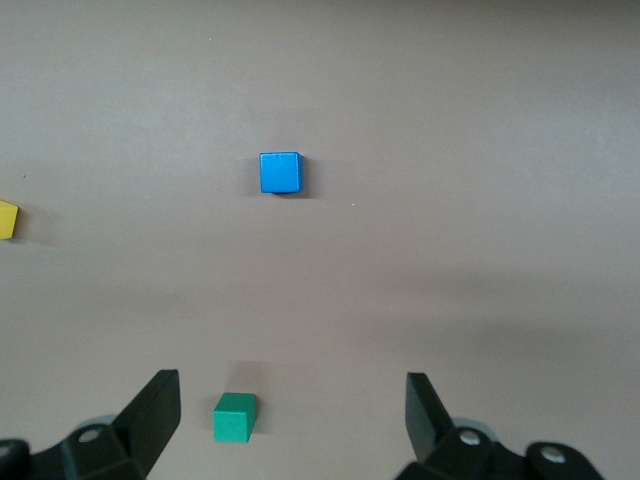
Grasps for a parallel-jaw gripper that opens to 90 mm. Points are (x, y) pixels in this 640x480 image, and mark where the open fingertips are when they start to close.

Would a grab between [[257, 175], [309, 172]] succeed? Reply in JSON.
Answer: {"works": true}

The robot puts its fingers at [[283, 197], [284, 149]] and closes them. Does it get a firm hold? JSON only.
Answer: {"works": true}

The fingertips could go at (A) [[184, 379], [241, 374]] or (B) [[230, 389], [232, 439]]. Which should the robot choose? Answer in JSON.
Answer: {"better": "B", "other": "misses"}

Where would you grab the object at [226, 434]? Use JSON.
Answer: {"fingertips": [[209, 415], [264, 427]]}

